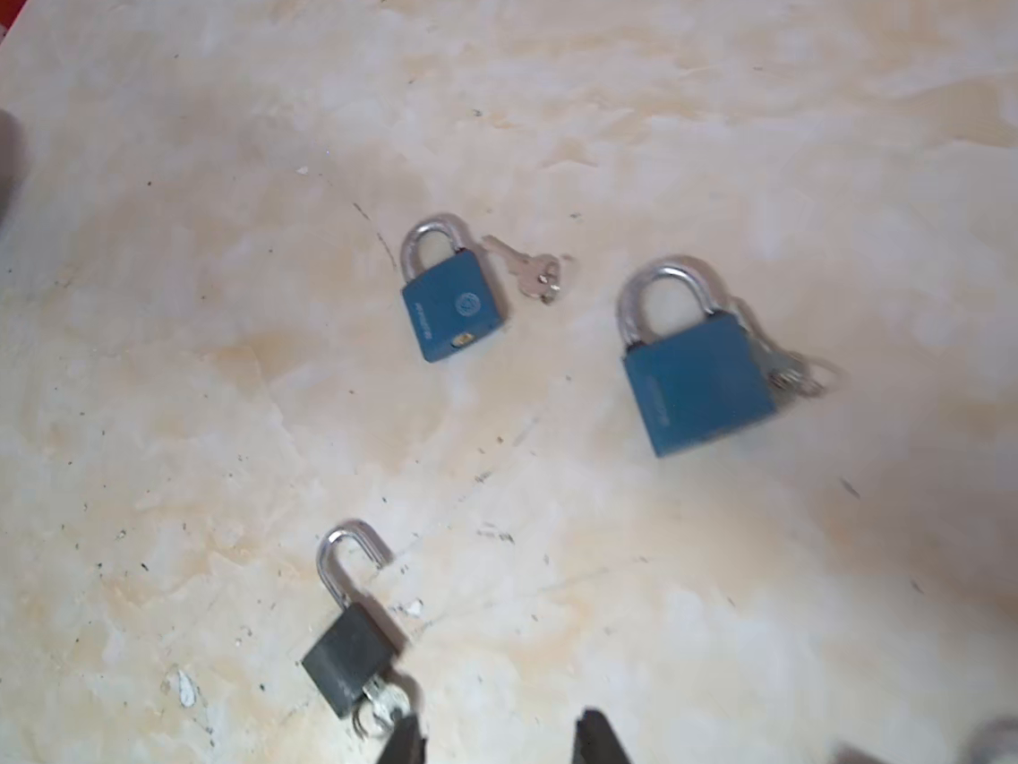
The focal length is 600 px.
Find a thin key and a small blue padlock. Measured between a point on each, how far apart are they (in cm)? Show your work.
Thin key: at (536, 273), depth ≈ 26.6 cm
Small blue padlock: at (447, 296), depth ≈ 26.2 cm
Gap in the image plane ≈ 4.0 cm
Depth gap = 26.6 - 26.2 = 0.4 cm
Total distance = √(gap in the image plane² + depth gap²) = √(4.0² + 0.4²) = 4.0 cm
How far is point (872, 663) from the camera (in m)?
0.196
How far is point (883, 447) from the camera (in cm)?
20.9
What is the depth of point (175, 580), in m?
0.290
